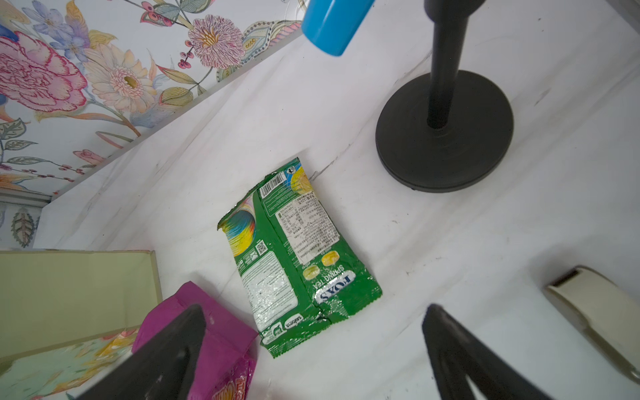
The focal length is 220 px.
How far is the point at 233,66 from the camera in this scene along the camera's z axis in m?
0.419

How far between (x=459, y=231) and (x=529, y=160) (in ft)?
0.252

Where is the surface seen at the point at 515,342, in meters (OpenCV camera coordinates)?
(0.148, 0.104, 0.162)

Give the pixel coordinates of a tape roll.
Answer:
[599,311]

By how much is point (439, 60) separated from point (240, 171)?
267 mm

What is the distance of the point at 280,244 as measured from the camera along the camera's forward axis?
0.776 feet

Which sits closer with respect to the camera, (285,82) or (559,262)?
(559,262)

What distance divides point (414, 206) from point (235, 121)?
288 mm

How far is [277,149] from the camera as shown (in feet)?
1.002

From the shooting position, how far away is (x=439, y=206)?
205 millimetres

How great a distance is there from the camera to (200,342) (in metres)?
0.094

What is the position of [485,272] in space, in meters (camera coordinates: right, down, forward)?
(0.140, 0.062, 0.179)

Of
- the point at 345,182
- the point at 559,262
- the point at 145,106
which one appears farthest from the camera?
the point at 145,106

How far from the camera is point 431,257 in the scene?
0.650 feet

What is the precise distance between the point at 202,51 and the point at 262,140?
0.694 ft

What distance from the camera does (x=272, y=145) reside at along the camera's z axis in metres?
0.311

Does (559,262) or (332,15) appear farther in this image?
(559,262)

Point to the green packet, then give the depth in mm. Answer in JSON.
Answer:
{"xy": [294, 253], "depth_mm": 226}

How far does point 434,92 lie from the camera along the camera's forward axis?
0.532 ft
